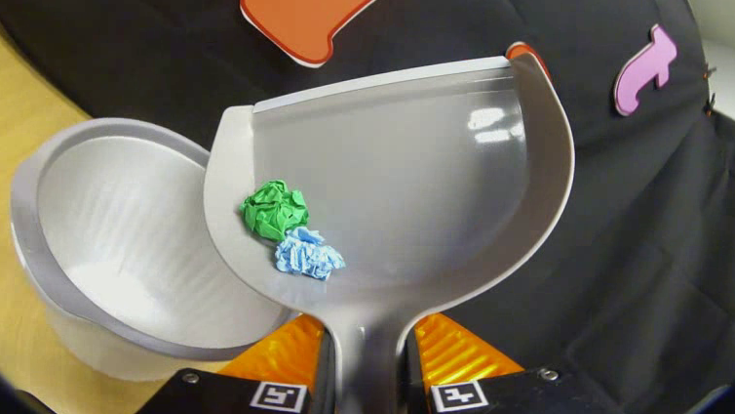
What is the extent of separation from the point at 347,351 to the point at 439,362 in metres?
0.037

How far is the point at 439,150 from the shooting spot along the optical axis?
0.525 feet

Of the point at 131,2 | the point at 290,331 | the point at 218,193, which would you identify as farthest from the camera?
the point at 131,2

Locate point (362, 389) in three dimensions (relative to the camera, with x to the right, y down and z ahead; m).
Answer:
(-0.001, 0.077, 0.098)

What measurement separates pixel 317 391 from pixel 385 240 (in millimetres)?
98

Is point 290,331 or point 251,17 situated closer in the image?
point 290,331

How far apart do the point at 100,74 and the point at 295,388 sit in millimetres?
545

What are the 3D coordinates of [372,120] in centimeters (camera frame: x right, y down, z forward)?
(0.3, -5.5, 16.9)

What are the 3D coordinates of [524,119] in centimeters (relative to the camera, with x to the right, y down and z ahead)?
(8.6, -5.1, 14.8)

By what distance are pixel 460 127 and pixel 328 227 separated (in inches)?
3.76

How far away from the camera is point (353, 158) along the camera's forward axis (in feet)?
0.562

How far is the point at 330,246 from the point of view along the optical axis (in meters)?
0.171

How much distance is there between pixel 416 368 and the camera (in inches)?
3.53

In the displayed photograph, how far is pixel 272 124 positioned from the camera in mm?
185

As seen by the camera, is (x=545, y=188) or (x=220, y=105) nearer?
(x=545, y=188)

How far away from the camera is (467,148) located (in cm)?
15.6

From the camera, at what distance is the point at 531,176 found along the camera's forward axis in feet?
0.471

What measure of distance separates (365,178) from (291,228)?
0.052 meters

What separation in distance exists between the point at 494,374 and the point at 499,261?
6.1 cm

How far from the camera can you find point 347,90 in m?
0.171

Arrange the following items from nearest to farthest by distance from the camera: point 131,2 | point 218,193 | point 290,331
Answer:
point 290,331 < point 218,193 < point 131,2

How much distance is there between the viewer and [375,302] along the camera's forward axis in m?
0.139

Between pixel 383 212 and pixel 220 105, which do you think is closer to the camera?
pixel 383 212
